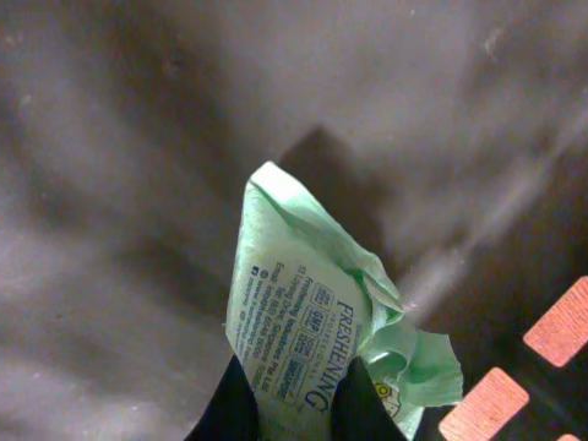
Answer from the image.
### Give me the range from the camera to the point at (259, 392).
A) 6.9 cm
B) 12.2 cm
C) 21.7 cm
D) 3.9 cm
A

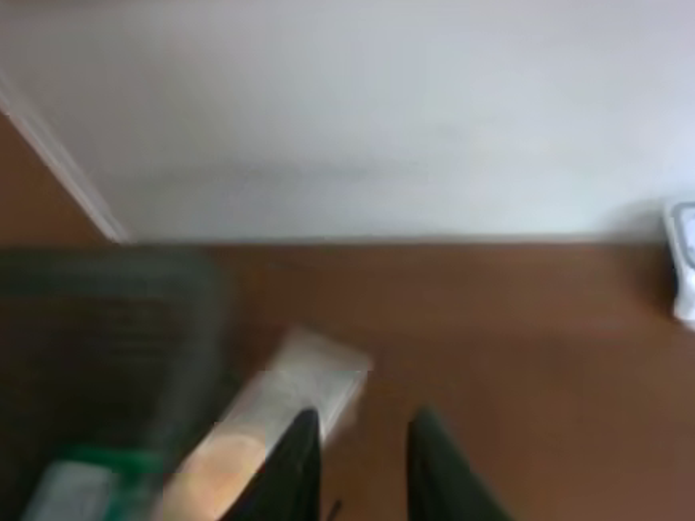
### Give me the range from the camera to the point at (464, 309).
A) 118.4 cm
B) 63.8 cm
B

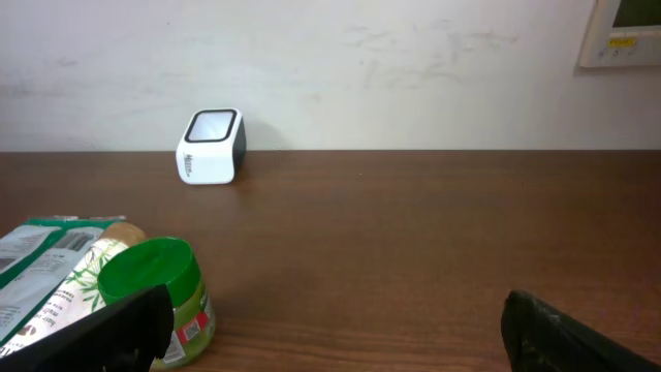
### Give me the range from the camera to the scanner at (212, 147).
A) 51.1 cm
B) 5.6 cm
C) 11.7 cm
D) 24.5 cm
A

